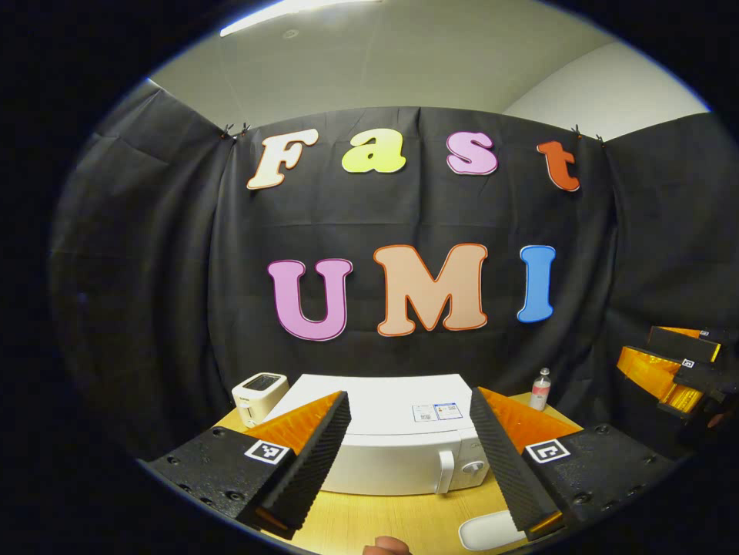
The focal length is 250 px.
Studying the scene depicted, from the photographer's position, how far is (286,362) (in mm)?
771

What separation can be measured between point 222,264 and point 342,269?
0.471m

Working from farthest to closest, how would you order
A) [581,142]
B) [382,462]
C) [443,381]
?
[581,142] > [443,381] > [382,462]

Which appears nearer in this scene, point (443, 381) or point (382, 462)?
point (382, 462)

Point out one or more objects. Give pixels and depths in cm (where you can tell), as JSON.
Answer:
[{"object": "door handle", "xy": [444, 472]}, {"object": "white microwave oven", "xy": [397, 442], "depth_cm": 27.9}, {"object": "bench", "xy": [378, 524]}]

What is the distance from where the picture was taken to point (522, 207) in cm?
69.1

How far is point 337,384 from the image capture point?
50.7cm

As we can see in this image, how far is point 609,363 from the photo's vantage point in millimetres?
498

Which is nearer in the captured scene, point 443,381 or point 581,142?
point 443,381

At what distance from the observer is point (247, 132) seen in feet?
2.701

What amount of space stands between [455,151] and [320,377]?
90.7cm

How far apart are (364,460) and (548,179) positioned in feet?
3.513

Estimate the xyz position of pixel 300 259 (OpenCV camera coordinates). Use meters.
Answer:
(-0.221, -0.065, 0.763)

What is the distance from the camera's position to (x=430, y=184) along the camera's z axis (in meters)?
0.736

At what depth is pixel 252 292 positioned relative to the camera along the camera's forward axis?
786mm

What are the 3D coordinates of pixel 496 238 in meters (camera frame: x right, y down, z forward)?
(0.400, -0.146, 0.704)

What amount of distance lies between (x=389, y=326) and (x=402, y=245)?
10.82 inches

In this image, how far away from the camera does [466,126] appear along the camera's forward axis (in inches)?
29.29
